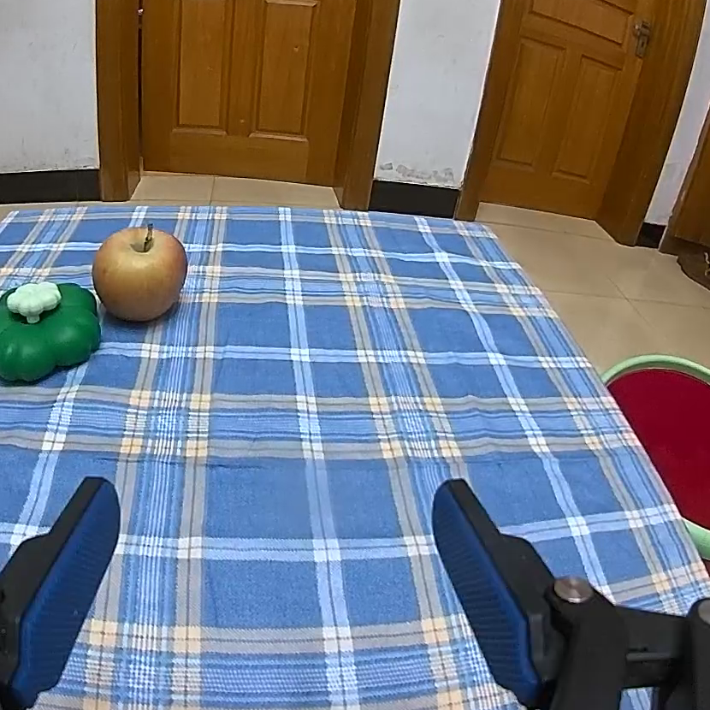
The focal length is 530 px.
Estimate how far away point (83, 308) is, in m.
0.35
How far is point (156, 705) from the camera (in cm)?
17.7
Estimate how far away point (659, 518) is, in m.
0.26
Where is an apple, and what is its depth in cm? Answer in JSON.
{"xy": [142, 262], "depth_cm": 34.9}
